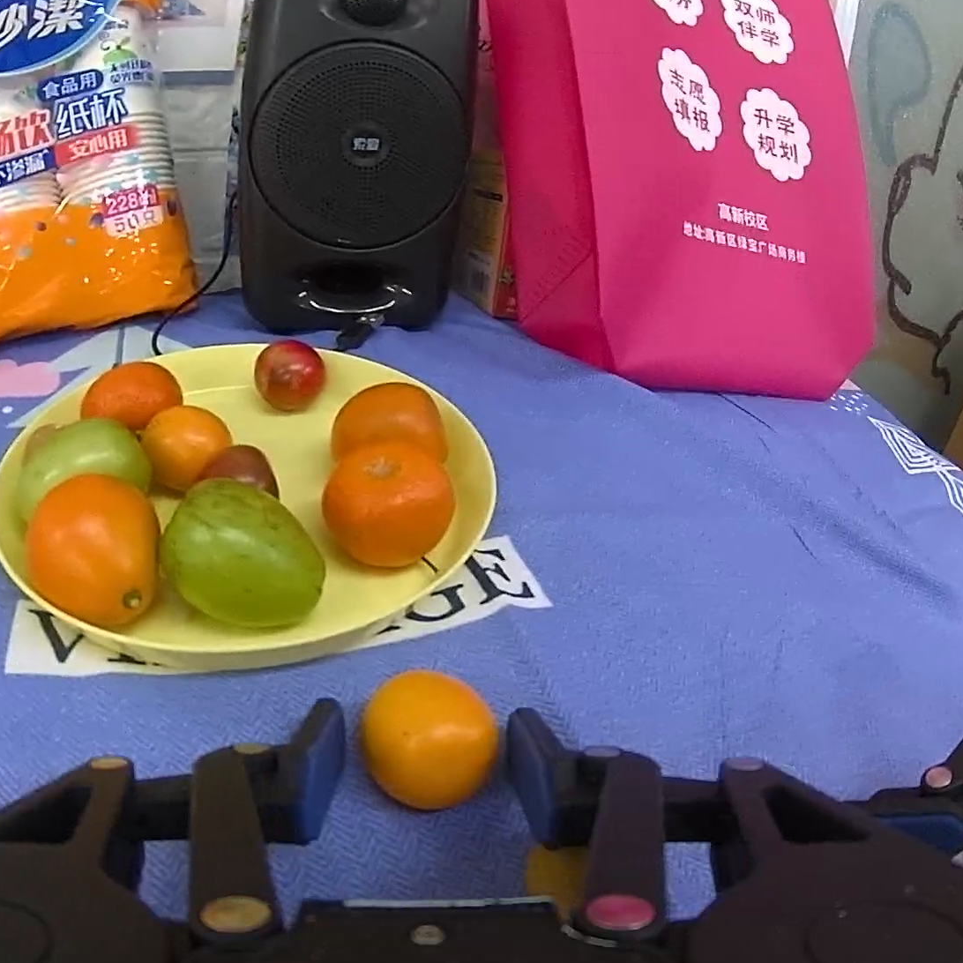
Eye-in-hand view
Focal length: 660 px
To touch the loose orange at [429, 738], would the camera have to travel farther than the black speaker is from it?
no
Rebuilding this photo as paper cutout layers, should the black speaker be placed in front of the loose orange at [429, 738]?
no
